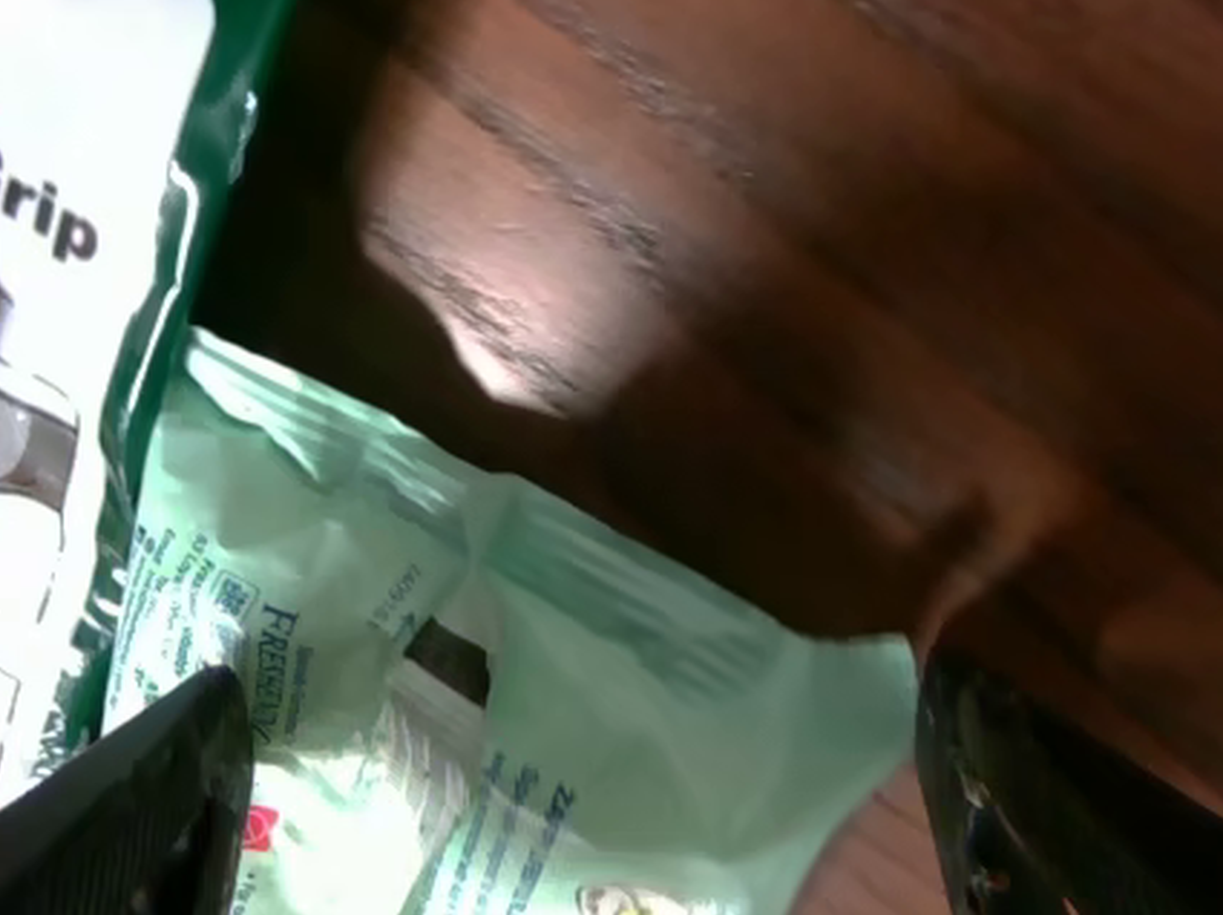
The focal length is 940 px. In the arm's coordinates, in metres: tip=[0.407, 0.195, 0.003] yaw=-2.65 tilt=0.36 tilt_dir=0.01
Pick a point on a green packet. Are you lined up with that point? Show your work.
Green packet: pixel (562, 743)
Going straight down, the gripper lands at: (561, 741)
Gap right in the image: about 0.001 m
Gap up in the image: about 0.000 m
Image right, in the arm's axes = (cos(yaw), sin(yaw)) = (cos(-2.65), sin(-2.65)) = (-0.882, -0.472)
Image up, in the arm's axes = (-sin(yaw), cos(yaw)) = (0.472, -0.882)
Move = gap right * image right + gap up * image up = 0.001 * (-0.882, -0.472) + 0.000 * (0.472, -0.882) = (-0.001, 0.000) m
Goal = tip + move = (0.407, 0.195) + (-0.001, 0.000) = (0.406, 0.195) m
Length of the move = sqrt((-0.001)^2 + 0.000^2) = 0.001 m
Lined up (within 0.02 m)? 0.001 < 0.02, so yes
